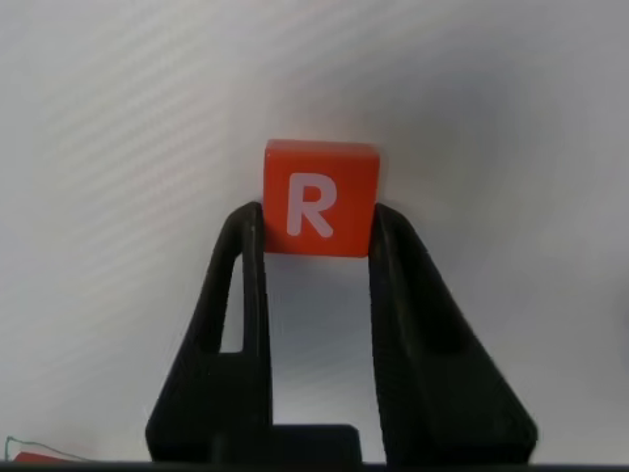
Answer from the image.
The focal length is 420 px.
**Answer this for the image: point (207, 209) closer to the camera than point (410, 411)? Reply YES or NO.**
NO

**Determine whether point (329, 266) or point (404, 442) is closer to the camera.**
point (404, 442)

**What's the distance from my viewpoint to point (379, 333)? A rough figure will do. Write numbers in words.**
four inches

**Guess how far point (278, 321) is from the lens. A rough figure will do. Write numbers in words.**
six inches

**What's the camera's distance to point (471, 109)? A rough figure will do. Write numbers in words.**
five inches

